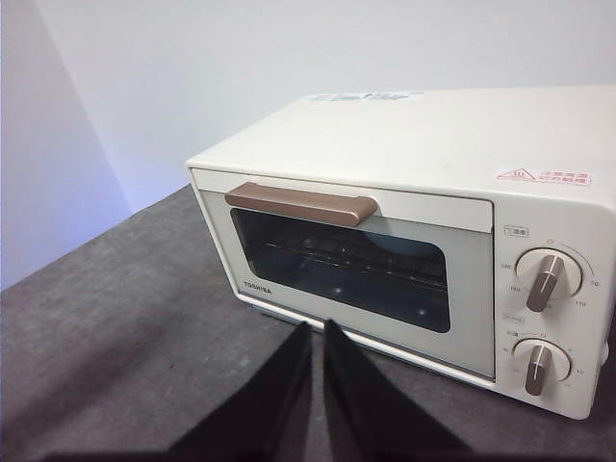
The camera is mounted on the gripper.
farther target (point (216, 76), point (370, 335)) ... Point (216, 76).
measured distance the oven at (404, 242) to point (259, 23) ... 55.1cm.
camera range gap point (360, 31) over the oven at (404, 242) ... 33.4cm.
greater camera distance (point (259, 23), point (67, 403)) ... Point (259, 23).
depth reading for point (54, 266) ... 74.9cm.
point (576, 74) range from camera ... 55.1cm.
